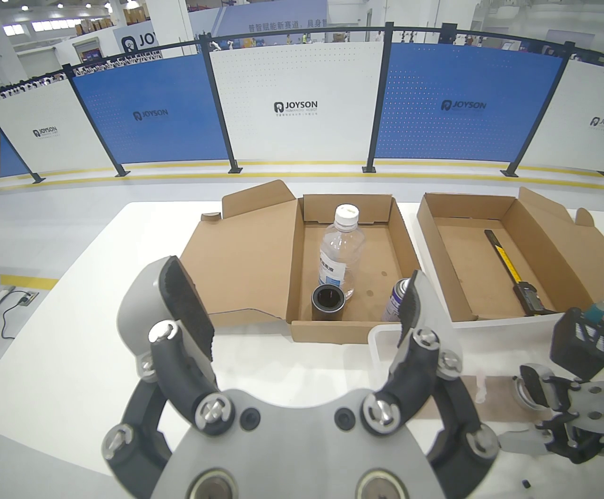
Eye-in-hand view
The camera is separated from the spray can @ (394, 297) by 0.316 m.
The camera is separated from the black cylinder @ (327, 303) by 0.351 m.
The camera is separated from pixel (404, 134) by 2.104 m.
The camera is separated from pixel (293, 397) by 0.316 m.
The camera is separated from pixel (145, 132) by 2.340 m.
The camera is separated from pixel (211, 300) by 0.389 m.
